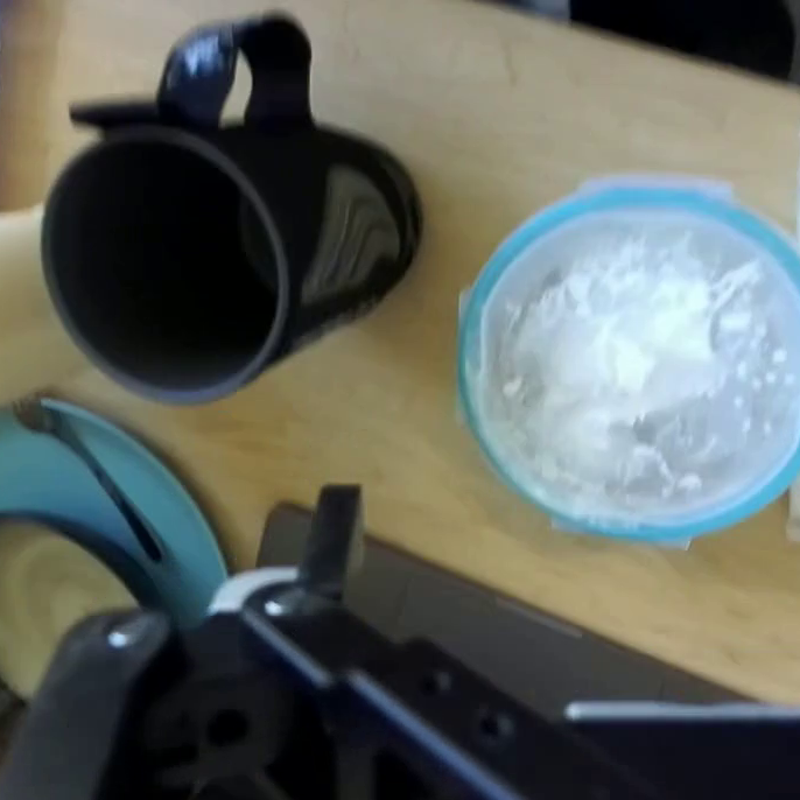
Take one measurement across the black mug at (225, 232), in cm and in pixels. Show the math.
True span ≈ 10.9 cm
Opposite edges: (141, 100), (300, 348)
Apparent span = sqrt((300 - 141)^2 + (348 - 100)^2) = 295 px
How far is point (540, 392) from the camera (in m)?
0.411
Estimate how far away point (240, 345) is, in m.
0.385
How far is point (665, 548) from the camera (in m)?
0.478
